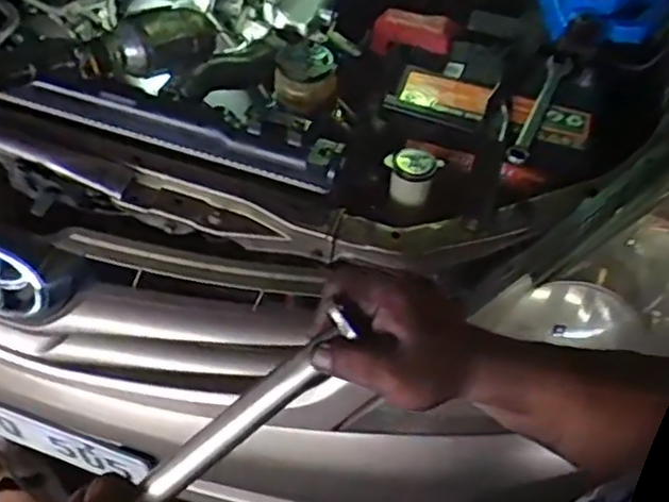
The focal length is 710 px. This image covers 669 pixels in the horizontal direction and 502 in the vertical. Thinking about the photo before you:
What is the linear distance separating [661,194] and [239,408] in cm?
53.3

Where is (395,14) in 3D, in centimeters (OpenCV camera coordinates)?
(7.7, -30.1, 89.8)

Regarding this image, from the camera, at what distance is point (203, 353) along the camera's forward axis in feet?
2.717

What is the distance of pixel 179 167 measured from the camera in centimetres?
84.3

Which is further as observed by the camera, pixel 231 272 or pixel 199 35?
pixel 199 35

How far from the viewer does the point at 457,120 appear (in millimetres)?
876

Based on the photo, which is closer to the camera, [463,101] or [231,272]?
[231,272]

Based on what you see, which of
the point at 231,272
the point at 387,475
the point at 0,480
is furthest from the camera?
the point at 0,480

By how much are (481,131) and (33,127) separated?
555mm

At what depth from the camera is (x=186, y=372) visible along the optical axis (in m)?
0.846

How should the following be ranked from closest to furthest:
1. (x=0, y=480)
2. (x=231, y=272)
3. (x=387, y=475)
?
(x=231, y=272) → (x=387, y=475) → (x=0, y=480)

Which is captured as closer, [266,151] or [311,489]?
[266,151]

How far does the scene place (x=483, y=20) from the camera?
3.308ft

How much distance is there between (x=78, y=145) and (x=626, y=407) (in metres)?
0.681

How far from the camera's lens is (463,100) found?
34.75 inches

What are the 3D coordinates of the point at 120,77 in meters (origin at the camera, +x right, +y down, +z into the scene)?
(-0.263, -0.214, 0.868)

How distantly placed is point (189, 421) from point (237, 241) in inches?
9.81

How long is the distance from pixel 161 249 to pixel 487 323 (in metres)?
0.382

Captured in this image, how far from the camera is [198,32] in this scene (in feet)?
2.947

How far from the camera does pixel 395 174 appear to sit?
808 mm

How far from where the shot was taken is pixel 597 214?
0.777 m

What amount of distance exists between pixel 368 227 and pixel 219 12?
1.463 ft

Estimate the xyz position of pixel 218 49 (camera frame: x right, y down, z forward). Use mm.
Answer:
(-159, -276, 967)
